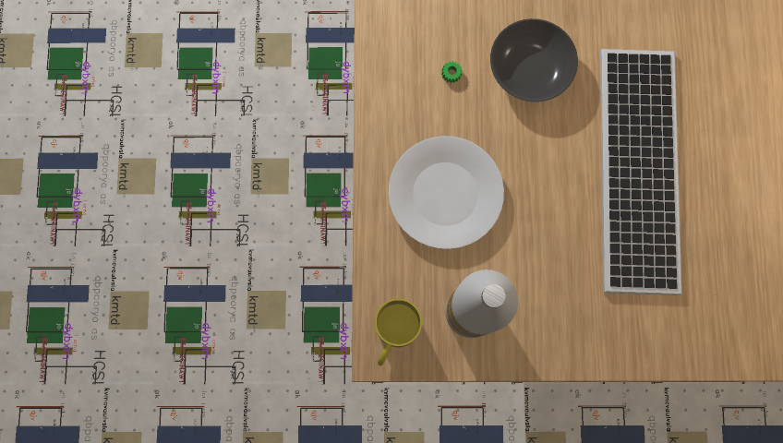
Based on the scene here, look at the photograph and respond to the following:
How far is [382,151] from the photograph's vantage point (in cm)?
140.7

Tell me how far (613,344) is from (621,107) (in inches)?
16.22

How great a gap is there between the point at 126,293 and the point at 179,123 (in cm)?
47.7

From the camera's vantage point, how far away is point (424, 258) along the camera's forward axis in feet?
4.50

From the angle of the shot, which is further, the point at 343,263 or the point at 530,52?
the point at 343,263

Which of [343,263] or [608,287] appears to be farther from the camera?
[343,263]

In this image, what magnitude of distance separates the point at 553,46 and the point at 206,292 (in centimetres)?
113.8

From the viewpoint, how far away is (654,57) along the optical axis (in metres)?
1.42

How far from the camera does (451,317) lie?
1.25 meters

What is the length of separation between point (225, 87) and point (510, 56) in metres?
1.02

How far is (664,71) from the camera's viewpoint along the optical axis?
1.41 m

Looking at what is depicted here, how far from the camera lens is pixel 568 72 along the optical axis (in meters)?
1.41

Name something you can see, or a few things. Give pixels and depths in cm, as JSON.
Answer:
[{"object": "bottle", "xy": [481, 304], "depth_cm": 107.5}, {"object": "plate", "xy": [446, 192], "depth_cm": 138.9}]

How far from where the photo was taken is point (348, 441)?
79.87 inches

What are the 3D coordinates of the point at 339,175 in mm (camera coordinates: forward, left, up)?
(2152, 140, 123)

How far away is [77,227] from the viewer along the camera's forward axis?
6.982ft

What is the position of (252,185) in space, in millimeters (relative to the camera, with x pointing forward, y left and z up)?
(2147, 373, 95)
